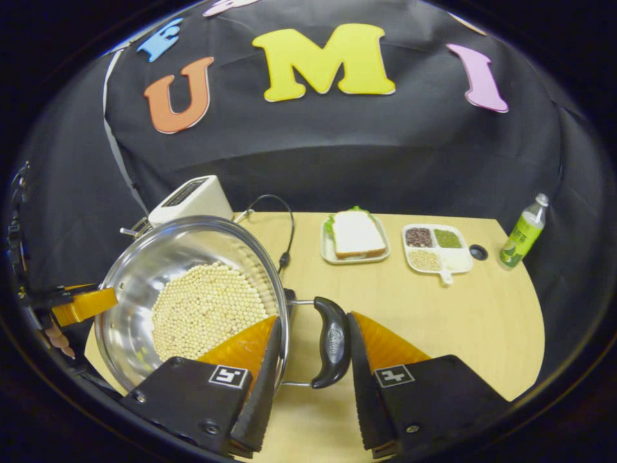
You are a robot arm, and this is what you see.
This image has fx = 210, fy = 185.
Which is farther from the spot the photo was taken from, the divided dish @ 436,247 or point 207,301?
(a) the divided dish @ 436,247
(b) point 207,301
a
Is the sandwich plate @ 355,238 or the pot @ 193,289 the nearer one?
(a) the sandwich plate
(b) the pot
b
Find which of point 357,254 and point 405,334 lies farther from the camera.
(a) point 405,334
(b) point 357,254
b
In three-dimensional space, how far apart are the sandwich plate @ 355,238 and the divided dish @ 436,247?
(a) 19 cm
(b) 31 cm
a
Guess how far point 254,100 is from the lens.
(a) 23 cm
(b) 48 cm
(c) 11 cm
b
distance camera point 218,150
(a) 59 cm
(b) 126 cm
a
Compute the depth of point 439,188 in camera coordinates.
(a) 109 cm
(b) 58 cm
b
